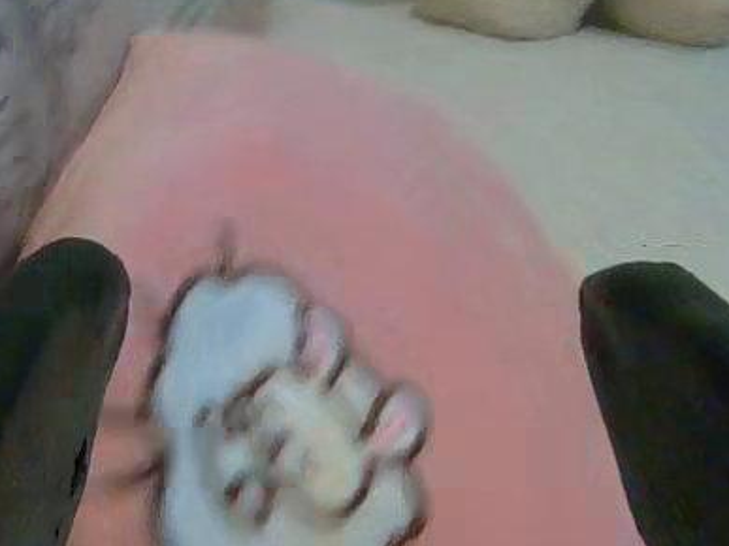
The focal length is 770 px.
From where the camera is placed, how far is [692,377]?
0.264 feet

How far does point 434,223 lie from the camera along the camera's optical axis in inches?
11.41

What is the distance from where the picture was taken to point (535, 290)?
30.8cm

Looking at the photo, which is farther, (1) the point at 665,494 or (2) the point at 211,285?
(2) the point at 211,285

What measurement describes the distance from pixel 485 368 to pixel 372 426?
0.06 m

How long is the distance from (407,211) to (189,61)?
136mm

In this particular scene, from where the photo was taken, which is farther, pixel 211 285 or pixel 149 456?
pixel 211 285

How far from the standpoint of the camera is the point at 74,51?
0.29 metres

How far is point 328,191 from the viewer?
0.852 ft

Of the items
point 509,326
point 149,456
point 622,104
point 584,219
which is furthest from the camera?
point 622,104

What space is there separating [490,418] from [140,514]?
0.11 metres

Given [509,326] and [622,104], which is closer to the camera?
[509,326]

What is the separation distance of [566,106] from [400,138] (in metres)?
0.61

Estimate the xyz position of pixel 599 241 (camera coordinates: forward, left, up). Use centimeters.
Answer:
(62.2, -18.4, 2.5)

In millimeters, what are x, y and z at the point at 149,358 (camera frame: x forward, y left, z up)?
(168, 47, -19)

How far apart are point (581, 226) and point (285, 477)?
1.694 feet

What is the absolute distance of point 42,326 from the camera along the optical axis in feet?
0.24

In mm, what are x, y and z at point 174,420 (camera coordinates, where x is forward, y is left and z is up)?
(162, 40, -31)

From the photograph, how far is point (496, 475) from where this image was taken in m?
0.21

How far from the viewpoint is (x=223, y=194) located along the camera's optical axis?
0.22m

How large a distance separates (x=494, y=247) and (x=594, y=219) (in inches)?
14.69

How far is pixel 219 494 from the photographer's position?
158 mm

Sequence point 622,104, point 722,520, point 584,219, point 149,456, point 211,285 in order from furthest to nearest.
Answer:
1. point 622,104
2. point 584,219
3. point 211,285
4. point 149,456
5. point 722,520
